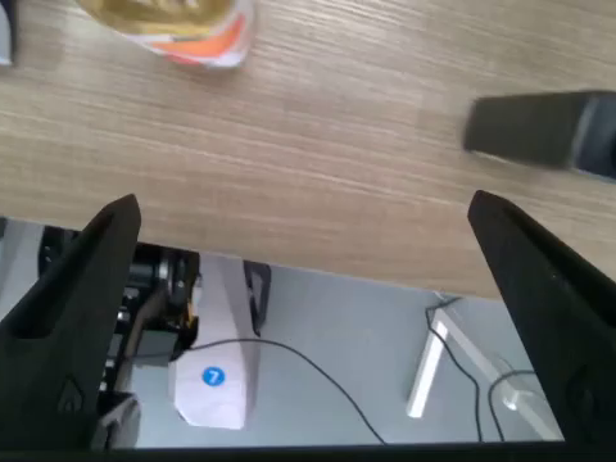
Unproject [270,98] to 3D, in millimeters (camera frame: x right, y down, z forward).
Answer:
(-24, -82, 257)

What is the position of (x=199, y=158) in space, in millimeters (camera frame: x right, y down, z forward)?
(-69, -46, 262)

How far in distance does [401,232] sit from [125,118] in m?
0.193

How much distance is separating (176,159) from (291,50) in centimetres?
9.8

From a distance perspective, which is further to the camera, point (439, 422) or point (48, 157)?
point (439, 422)

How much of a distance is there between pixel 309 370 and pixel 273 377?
104mm

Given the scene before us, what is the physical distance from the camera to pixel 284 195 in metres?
0.273

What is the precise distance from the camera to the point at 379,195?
279 mm

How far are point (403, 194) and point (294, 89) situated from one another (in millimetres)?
98

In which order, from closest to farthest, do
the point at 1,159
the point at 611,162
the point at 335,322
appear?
the point at 611,162, the point at 1,159, the point at 335,322

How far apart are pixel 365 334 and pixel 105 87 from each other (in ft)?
3.371

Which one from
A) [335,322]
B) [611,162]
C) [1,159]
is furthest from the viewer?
[335,322]

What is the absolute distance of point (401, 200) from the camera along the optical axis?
28.2cm

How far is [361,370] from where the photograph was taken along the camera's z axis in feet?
3.907

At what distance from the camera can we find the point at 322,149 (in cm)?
26.8

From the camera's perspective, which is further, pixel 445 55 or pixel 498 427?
pixel 498 427

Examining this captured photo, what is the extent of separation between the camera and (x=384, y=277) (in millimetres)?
297

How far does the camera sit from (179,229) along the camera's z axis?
272 millimetres

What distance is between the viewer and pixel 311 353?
1.160 m

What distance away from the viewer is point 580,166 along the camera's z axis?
0.188 meters

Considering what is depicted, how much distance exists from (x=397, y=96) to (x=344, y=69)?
37mm

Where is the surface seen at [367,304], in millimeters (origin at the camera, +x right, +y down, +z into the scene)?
(157, 197, 1141)

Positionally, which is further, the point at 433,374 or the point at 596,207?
the point at 433,374
